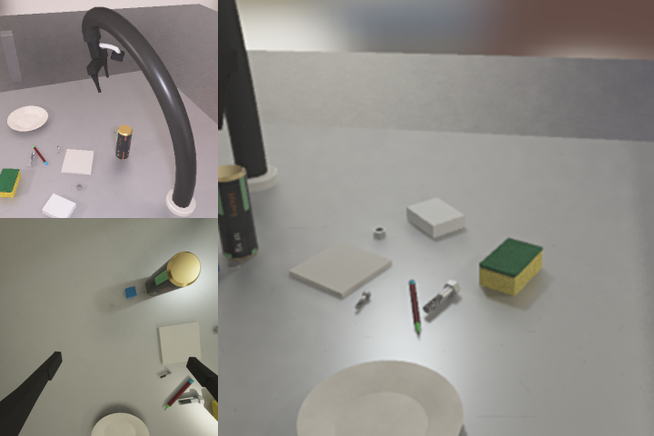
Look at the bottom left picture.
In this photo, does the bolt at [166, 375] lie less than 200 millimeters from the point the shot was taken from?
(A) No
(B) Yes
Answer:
A
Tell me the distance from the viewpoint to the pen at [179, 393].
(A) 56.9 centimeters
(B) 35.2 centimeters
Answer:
B
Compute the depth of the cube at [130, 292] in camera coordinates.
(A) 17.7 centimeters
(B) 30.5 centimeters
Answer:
B
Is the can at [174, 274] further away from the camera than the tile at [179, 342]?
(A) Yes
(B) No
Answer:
B
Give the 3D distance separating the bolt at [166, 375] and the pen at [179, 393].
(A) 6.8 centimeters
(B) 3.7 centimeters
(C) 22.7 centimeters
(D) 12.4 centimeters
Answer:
A
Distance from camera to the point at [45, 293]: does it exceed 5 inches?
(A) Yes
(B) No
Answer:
A
